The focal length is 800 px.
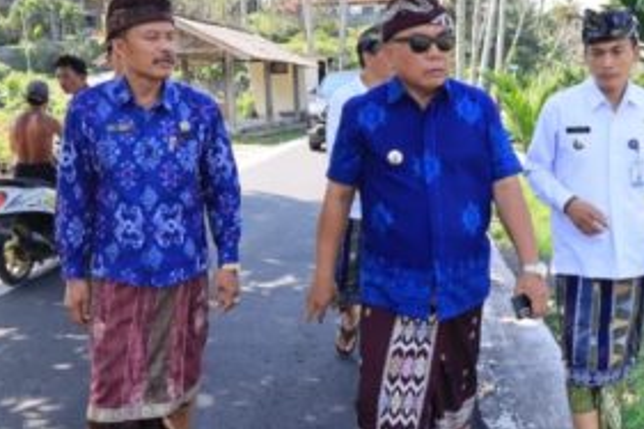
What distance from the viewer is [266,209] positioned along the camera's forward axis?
10.1 meters

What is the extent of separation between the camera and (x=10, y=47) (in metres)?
40.1

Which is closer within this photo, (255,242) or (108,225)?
(108,225)

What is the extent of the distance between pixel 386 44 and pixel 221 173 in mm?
826

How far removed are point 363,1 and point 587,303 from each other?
196ft

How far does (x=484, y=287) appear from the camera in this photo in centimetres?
266

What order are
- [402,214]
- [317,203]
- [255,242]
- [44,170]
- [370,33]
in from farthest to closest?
[317,203], [255,242], [44,170], [370,33], [402,214]

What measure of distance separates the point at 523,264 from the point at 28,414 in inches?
104

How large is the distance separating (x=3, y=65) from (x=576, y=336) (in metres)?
37.4

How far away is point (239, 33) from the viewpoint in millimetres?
27712

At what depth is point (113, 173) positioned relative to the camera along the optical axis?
2.71m

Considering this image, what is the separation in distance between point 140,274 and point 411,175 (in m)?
0.97

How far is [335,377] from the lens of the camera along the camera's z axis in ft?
14.6

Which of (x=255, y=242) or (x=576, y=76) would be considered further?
(x=576, y=76)

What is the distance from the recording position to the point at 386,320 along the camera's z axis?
2.56 m

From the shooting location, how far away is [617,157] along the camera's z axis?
9.45ft

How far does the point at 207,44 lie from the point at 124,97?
20354 millimetres

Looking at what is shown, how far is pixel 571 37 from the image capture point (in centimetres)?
4138

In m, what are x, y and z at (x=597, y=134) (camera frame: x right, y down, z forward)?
(1.03, -0.30, 2.89)

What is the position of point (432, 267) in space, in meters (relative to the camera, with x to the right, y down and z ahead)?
(0.35, 0.16, 2.48)

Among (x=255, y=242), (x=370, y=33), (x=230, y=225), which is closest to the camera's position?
(x=230, y=225)

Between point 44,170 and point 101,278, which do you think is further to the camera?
point 44,170

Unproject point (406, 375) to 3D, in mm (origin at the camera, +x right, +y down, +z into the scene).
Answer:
(280, 518, 2584)
